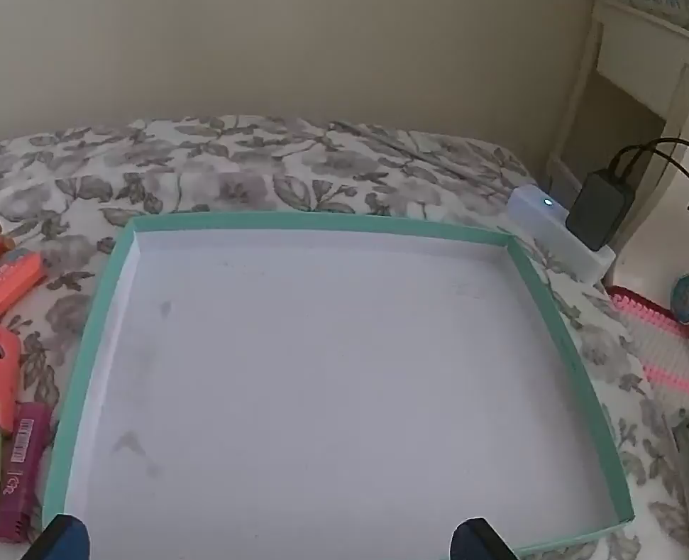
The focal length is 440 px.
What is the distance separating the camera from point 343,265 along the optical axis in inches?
12.26

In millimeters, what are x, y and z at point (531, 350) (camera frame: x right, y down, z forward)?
(131, 42, 284)

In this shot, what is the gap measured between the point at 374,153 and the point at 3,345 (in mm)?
395

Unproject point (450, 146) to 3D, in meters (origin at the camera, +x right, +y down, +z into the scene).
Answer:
(0.136, -0.172, 0.527)

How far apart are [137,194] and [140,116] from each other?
0.232 metres

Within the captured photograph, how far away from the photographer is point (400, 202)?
0.384 m

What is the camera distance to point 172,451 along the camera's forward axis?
189 mm

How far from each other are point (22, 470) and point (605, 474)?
12.55 inches

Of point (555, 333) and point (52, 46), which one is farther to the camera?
point (52, 46)

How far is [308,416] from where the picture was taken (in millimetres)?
217

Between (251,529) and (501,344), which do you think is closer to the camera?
(251,529)

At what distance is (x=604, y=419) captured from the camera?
0.708 feet

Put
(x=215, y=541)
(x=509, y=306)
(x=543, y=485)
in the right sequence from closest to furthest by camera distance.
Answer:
(x=215, y=541) < (x=543, y=485) < (x=509, y=306)

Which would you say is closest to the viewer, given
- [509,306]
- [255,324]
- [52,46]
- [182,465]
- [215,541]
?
[215,541]

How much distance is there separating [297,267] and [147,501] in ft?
0.598

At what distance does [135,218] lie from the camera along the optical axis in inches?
10.96

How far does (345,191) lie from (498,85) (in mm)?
342

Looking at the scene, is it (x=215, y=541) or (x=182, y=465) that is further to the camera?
(x=182, y=465)

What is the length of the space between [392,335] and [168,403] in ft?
0.456

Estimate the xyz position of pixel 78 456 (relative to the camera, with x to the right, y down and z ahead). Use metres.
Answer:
(-0.128, 0.080, 0.169)

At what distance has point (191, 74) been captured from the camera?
500mm

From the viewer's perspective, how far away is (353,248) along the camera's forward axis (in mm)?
325

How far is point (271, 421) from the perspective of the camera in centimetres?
21.1
